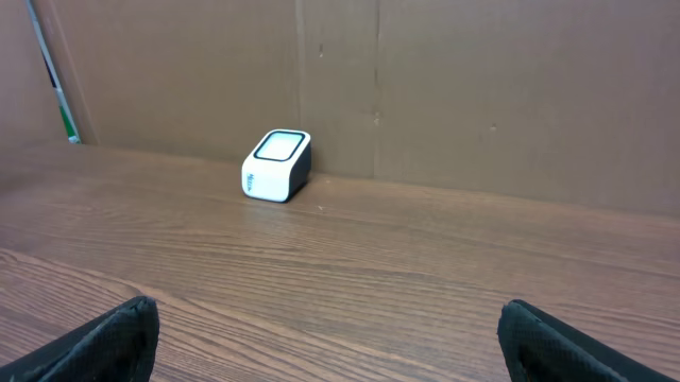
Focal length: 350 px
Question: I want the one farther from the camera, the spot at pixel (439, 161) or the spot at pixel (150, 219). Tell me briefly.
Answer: It's the spot at pixel (439, 161).

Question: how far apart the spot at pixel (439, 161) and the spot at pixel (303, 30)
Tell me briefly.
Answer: Roughly 0.329 metres.

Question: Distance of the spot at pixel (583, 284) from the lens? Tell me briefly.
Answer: Roughly 0.380 metres.

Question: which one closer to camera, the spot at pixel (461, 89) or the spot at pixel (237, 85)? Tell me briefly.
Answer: Closer: the spot at pixel (461, 89)

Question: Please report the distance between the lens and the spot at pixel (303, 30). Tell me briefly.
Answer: I'd say 0.595 metres.

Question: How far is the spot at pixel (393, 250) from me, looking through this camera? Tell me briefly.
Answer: That's 0.445 metres.

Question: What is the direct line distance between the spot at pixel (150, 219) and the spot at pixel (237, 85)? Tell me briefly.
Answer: It comes to 0.314 metres.

